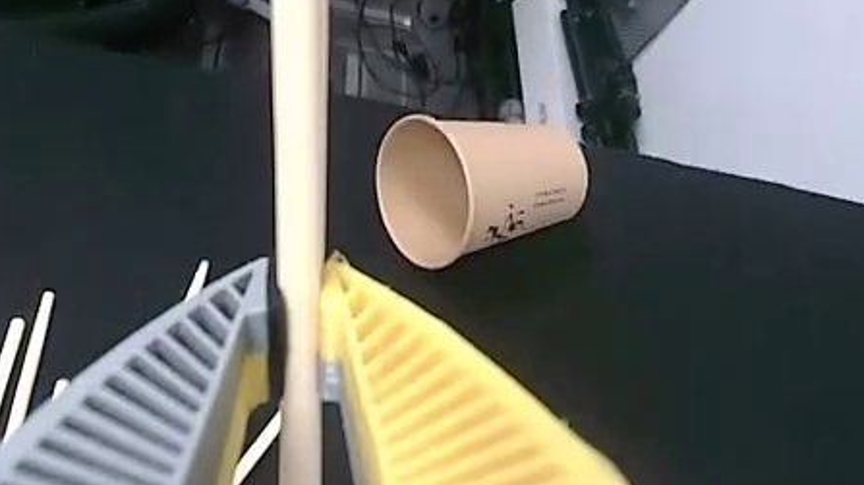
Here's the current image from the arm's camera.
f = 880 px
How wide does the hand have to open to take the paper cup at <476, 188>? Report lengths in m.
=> Roughly 0.060 m.
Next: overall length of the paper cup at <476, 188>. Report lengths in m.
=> Roughly 0.105 m.
